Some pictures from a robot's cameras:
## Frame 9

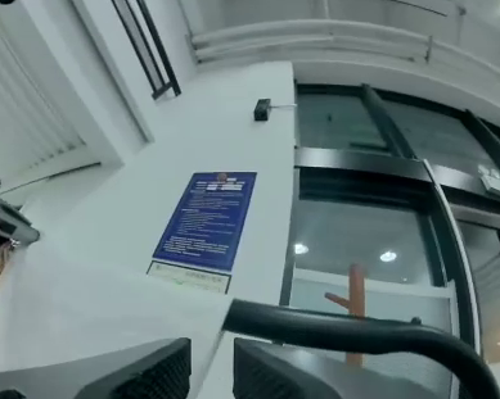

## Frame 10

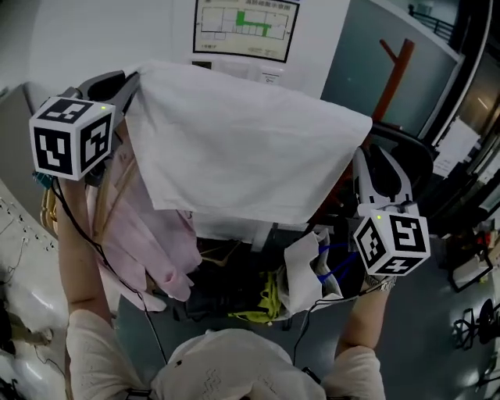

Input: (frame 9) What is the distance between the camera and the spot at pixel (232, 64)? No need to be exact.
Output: I'd say 2.7 m.
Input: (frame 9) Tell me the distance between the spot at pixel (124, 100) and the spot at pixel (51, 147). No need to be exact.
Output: 1.2 m or so.
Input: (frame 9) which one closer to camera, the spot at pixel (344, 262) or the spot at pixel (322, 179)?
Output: That's the spot at pixel (344, 262).
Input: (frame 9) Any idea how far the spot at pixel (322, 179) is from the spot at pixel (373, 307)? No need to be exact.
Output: Best guess: 0.8 m.
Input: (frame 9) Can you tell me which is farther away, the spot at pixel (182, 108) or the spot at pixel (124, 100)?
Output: The spot at pixel (182, 108), by depth.
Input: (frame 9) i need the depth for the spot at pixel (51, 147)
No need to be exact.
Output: It's 1.4 m away.
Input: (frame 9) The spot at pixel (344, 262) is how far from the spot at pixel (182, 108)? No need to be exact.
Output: I'd say 1.7 m.
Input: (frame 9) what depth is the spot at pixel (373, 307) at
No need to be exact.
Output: I'd say 0.7 m.
